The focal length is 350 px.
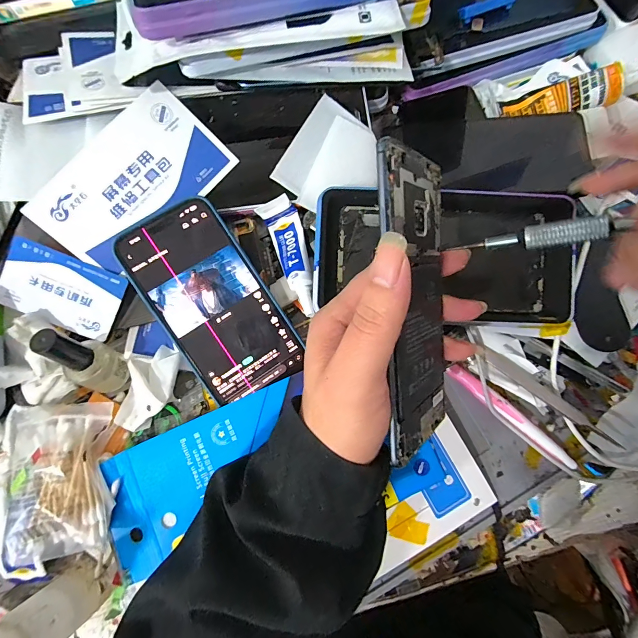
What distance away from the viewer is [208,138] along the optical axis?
0.901 feet

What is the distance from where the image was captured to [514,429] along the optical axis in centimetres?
26.4

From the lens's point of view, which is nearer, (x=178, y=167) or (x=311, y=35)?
(x=311, y=35)

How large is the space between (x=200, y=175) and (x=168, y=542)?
0.894ft

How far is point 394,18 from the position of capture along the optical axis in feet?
0.781

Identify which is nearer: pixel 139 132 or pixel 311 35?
pixel 311 35

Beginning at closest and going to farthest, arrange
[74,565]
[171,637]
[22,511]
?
[171,637] → [22,511] → [74,565]

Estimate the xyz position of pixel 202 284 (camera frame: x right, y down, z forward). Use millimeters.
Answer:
(-89, -26, 264)

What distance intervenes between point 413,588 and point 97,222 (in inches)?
14.04

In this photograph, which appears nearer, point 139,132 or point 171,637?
point 171,637

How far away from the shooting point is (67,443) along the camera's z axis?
0.793 ft

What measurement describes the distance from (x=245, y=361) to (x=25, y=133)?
0.786ft

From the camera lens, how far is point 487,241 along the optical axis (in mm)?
194

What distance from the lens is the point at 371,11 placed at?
9.35 inches

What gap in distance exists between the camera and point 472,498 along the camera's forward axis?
0.836 feet

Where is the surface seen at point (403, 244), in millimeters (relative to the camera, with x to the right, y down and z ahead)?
(34, -30, 141)

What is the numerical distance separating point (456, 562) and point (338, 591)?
0.140m

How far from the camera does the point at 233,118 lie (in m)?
0.296

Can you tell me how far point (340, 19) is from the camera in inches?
9.29

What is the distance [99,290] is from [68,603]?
0.685 ft

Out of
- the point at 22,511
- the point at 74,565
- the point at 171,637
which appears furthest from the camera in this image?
the point at 74,565

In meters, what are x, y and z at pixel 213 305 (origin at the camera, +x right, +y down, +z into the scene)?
(-0.081, -0.010, 0.265)

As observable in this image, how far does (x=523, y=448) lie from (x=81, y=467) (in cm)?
32.5
